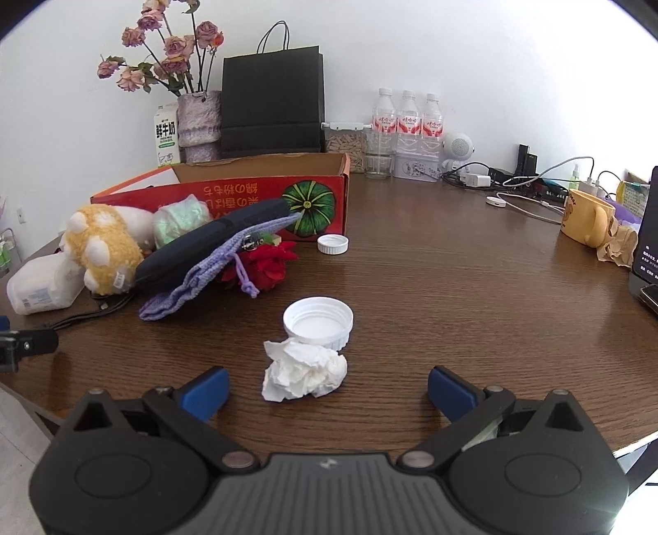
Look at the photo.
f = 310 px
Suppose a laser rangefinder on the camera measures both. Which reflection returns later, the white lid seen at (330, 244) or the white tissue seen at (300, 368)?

the white lid

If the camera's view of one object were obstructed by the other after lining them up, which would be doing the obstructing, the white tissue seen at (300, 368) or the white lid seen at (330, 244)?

the white tissue

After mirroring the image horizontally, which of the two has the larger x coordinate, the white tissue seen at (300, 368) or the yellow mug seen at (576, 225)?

the white tissue

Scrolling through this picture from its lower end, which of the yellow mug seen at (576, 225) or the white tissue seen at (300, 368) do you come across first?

the white tissue

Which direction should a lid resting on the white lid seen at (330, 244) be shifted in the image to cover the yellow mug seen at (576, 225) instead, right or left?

right

